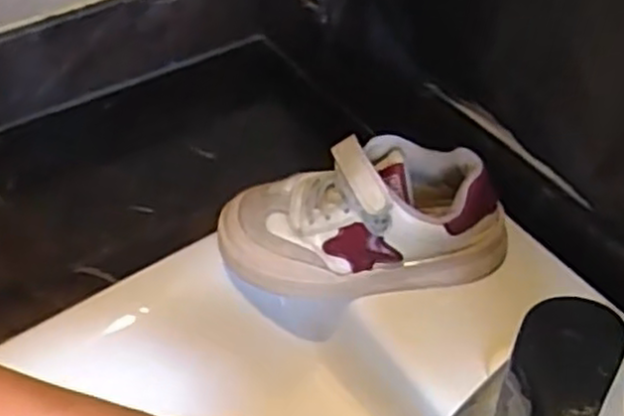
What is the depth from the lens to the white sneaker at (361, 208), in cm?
50.0
